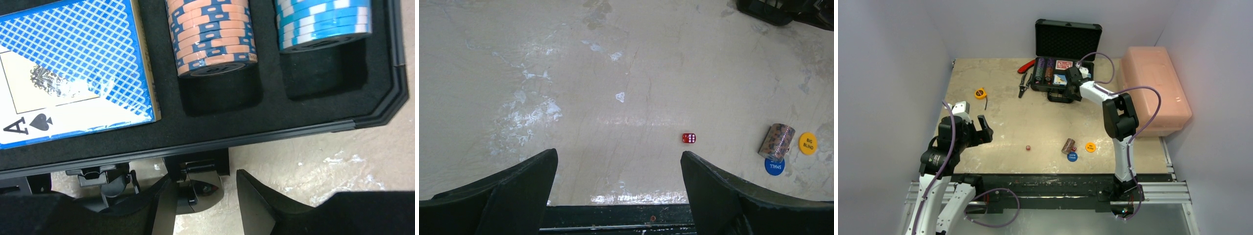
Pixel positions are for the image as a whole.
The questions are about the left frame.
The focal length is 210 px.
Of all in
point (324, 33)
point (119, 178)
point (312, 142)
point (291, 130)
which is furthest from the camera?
point (312, 142)

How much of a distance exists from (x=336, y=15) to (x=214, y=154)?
0.272 ft

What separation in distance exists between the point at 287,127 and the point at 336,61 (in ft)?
0.178

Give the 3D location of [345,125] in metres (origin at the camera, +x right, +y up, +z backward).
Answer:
(0.065, -0.003, -0.102)

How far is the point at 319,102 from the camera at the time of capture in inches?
4.08

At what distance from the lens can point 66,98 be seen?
10.5cm

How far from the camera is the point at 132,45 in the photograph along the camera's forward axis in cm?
9.9

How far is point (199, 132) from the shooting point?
0.357 feet

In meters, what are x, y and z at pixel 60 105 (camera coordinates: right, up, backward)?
(-0.076, 0.007, -0.106)

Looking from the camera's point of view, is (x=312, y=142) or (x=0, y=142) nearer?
(x=0, y=142)

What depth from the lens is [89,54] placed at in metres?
0.101

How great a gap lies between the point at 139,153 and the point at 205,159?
3.5 cm

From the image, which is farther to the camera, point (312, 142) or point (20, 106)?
point (312, 142)

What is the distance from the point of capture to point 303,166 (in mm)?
160

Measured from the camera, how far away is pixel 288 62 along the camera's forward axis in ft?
0.403

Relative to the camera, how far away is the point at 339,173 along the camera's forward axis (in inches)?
6.23

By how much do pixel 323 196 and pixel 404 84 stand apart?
0.098m
